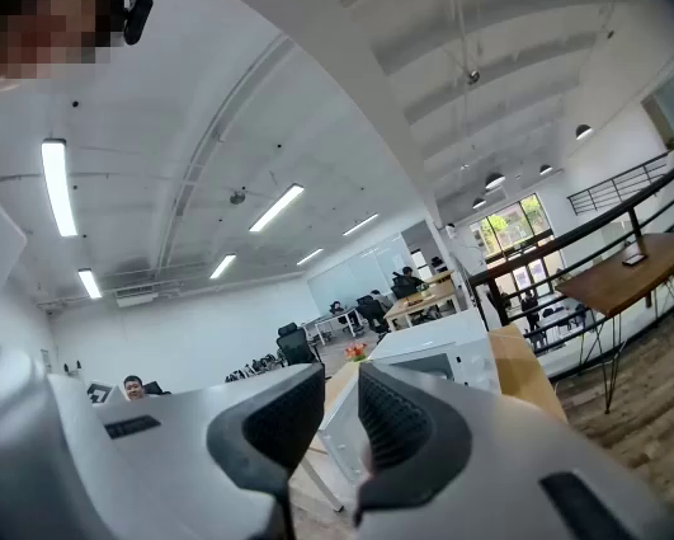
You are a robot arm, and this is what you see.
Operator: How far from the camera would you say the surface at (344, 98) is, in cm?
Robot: ~209.8 cm
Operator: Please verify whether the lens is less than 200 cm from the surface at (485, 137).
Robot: No
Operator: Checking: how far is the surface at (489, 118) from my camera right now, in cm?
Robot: ~274.3 cm
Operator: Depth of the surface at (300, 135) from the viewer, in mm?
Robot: ~2498 mm
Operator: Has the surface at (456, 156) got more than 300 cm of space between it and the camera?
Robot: Yes
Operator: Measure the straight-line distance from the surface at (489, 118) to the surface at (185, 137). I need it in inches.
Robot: ~208.8 in
